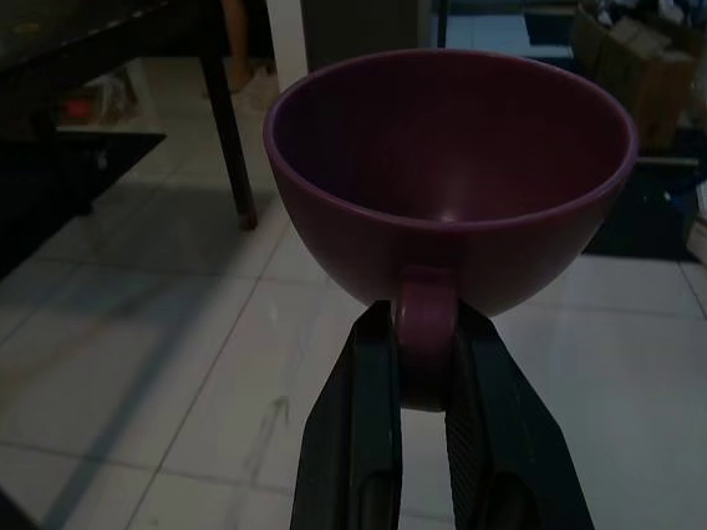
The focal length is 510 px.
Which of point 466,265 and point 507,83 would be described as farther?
point 507,83

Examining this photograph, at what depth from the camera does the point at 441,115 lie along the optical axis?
0.164 meters

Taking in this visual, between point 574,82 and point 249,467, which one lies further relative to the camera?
point 249,467

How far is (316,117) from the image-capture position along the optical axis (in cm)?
14.7

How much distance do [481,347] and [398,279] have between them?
2.6 centimetres

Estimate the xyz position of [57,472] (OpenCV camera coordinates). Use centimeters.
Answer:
(-54.2, 38.0, 93.9)

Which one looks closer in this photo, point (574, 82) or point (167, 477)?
point (574, 82)

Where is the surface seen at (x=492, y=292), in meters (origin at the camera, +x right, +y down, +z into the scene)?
(0.029, 0.006, 0.107)

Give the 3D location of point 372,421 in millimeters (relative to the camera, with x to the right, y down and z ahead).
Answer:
(3, 22, 70)

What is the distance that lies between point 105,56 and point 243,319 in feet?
2.029

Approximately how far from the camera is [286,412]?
99.1 cm

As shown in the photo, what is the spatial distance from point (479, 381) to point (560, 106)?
9.9 cm

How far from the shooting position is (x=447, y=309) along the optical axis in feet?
0.296

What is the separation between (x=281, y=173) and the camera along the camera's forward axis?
0.351 feet

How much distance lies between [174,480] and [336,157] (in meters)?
0.913

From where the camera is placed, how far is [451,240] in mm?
93

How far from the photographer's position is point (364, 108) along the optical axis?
158mm

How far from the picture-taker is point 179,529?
0.845m

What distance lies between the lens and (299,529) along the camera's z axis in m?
0.069

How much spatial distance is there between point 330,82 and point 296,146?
23mm

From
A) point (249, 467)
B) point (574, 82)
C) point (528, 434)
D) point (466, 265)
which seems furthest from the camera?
point (249, 467)

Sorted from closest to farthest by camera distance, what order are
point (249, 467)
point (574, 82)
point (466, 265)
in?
1. point (466, 265)
2. point (574, 82)
3. point (249, 467)
